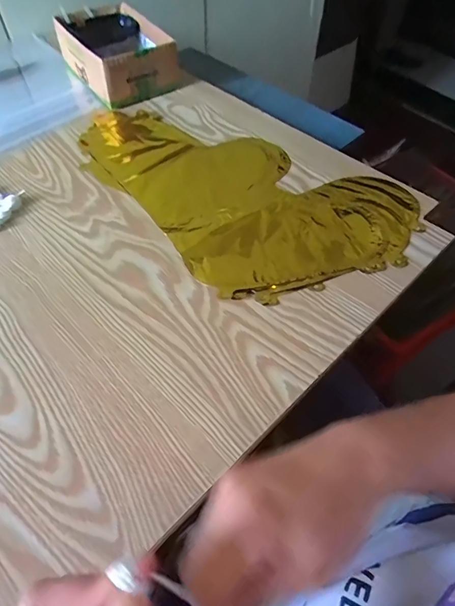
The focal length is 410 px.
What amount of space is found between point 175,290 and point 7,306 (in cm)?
16.9

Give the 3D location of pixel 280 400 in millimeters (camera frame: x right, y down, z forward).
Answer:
(45, 83, 350)

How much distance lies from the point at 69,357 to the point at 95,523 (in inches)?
5.71

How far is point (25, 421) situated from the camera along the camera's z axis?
1.116 feet

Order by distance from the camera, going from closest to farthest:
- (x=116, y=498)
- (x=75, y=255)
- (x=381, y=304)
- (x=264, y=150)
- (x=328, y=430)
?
(x=328, y=430) → (x=116, y=498) → (x=381, y=304) → (x=75, y=255) → (x=264, y=150)

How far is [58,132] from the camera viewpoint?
60.1 centimetres

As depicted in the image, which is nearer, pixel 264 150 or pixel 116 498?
pixel 116 498

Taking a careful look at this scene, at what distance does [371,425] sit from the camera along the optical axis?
263 mm

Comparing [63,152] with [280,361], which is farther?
[63,152]

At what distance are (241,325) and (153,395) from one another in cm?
10.6

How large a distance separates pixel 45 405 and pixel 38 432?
0.023 meters

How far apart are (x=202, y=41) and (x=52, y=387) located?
1.066 m

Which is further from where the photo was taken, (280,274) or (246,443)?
(280,274)

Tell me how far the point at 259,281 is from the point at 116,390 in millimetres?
176

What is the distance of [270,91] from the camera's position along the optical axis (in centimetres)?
72.8

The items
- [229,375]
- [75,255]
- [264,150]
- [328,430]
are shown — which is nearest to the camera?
[328,430]

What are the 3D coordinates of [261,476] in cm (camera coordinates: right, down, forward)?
(1.8, 9.3, 21.8)

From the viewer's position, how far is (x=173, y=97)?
66.3 cm

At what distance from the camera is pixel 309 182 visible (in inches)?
20.79

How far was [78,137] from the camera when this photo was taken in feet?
1.937

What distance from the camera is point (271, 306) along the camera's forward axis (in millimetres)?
409

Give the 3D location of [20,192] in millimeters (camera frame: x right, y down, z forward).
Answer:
(-256, -137, 505)

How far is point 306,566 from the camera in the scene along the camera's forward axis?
0.658ft
